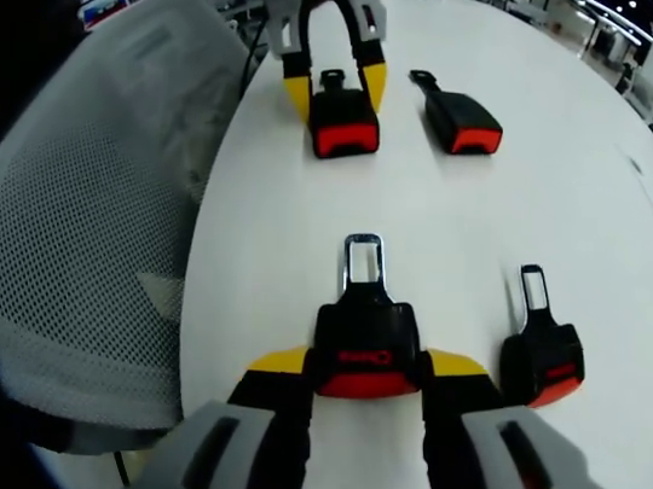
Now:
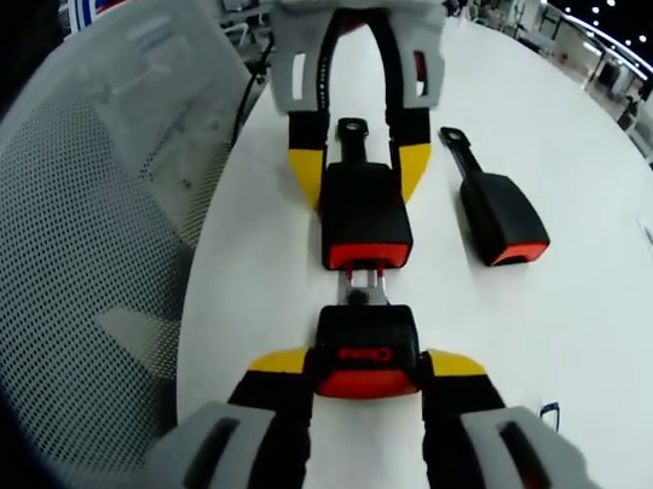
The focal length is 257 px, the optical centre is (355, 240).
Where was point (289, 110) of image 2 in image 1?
[282, 53]
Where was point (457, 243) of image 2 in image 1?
[424, 144]
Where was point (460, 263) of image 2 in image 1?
[425, 153]
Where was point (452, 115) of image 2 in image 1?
[422, 63]
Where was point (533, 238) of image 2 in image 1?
[484, 124]
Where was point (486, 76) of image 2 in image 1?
[460, 36]
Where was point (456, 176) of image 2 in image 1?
[422, 100]
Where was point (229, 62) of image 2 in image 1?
[230, 41]
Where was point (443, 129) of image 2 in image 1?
[412, 71]
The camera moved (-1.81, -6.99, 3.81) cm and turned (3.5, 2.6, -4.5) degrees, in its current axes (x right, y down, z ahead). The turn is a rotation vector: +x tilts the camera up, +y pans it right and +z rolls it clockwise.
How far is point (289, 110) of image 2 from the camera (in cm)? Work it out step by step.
Same point in image 1: (282, 53)
Lens distortion: too large to triangulate
Estimated depth ≈ 12.5 cm
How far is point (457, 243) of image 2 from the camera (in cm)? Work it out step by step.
Same point in image 1: (424, 144)
Lens distortion: too large to triangulate
Estimated depth ≈ 17.0 cm
